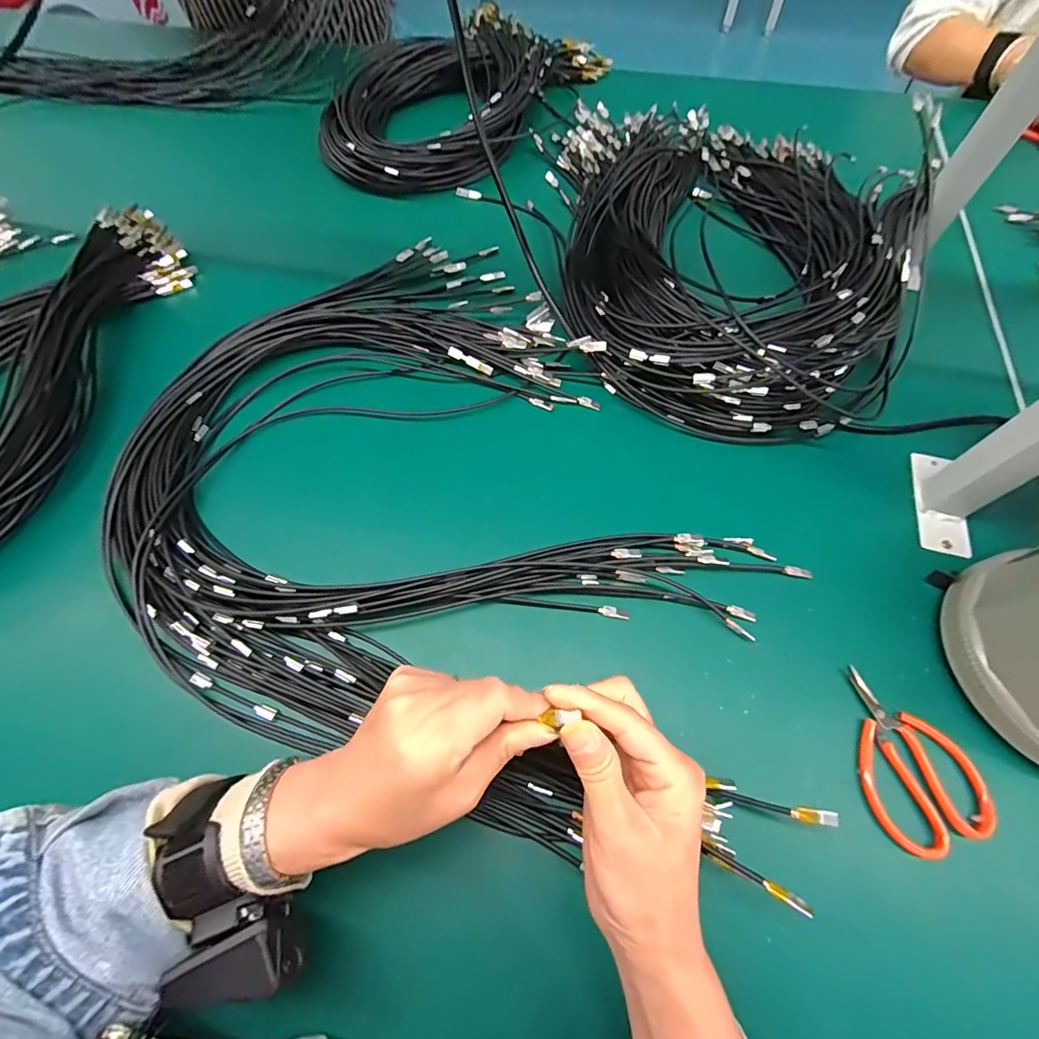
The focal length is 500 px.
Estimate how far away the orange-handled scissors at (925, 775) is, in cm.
33.6
